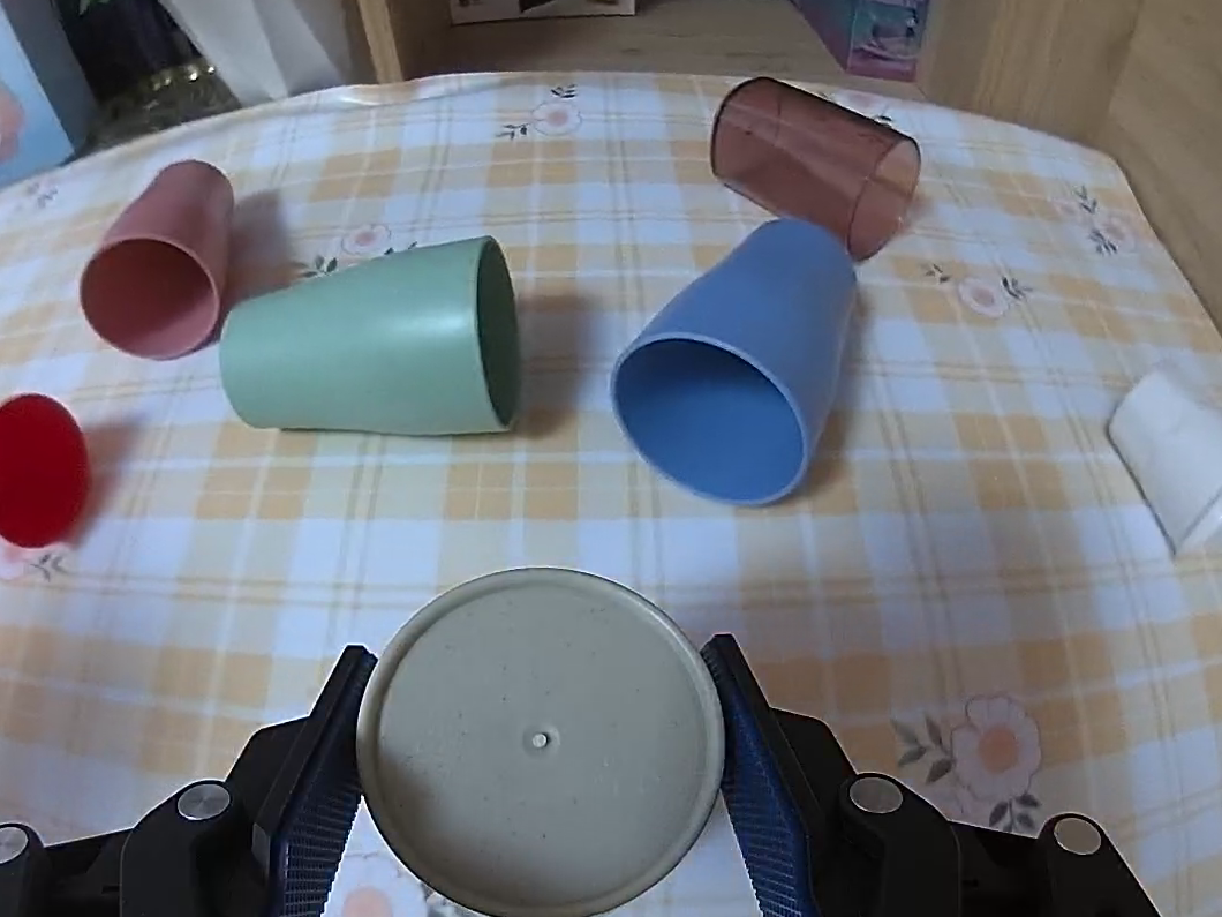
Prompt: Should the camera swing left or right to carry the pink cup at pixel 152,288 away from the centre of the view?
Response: right

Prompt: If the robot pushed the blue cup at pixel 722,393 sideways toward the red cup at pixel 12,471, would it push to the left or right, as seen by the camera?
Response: left

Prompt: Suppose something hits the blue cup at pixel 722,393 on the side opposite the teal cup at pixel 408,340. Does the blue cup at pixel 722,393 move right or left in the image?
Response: left

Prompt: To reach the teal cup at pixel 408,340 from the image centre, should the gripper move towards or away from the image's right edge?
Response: away from

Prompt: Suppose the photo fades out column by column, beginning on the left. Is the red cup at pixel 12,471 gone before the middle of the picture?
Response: yes

